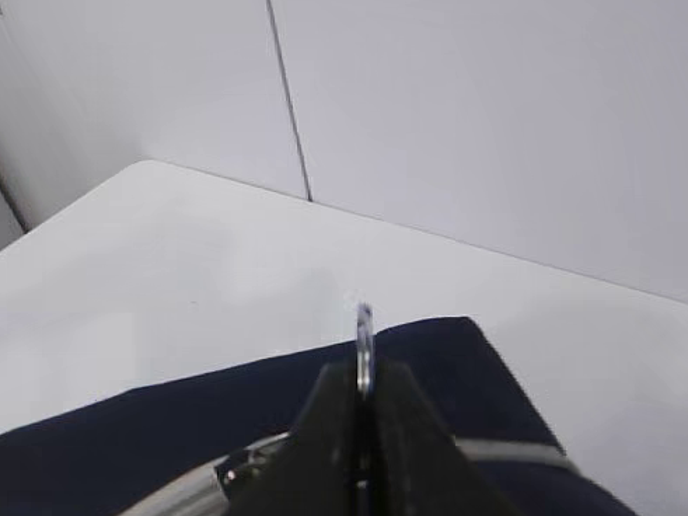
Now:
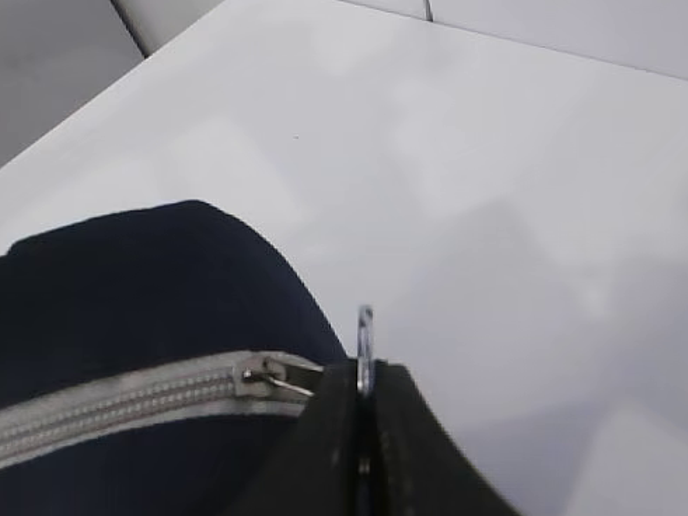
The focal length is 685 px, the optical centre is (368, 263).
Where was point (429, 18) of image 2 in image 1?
[310, 199]
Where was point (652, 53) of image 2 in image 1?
[493, 236]
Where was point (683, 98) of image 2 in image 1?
[520, 271]
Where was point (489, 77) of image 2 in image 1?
[365, 251]
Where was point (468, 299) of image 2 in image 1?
hidden
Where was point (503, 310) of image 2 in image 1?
hidden
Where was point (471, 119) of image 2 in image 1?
[353, 287]
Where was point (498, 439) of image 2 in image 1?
out of view
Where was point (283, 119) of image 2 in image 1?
[180, 286]
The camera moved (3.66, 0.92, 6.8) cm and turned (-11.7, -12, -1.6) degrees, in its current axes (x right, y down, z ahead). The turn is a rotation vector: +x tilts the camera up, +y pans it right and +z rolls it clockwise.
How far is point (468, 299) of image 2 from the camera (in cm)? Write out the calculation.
In image 1: hidden, so can't triangulate
Estimated depth ≈ 41.7 cm
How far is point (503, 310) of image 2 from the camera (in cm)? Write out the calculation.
In image 1: hidden, so can't triangulate
Estimated depth ≈ 40.4 cm
